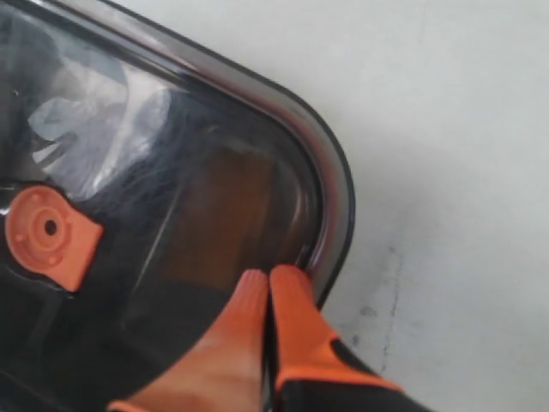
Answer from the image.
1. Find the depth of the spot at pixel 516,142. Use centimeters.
~19.0 centimeters
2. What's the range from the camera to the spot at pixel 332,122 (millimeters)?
~204 millimeters
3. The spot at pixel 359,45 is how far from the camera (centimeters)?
~20.1 centimeters
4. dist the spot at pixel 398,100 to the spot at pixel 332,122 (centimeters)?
~3.2 centimeters
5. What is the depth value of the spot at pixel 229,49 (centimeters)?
~21.2 centimeters
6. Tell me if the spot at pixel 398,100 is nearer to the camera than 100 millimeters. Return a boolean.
false
